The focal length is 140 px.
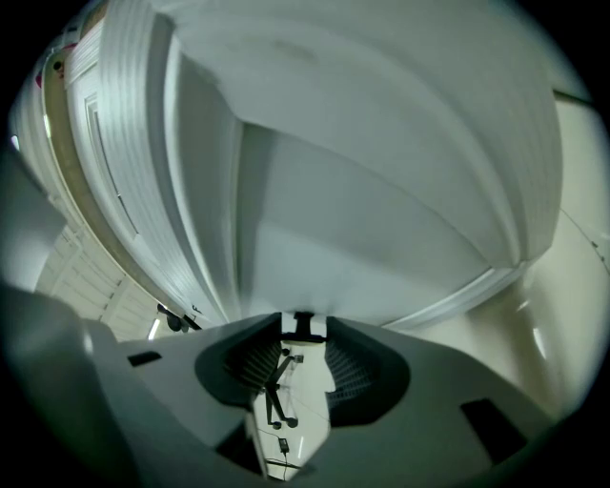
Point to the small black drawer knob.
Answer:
[303, 323]

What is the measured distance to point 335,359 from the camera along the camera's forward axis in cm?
7.9
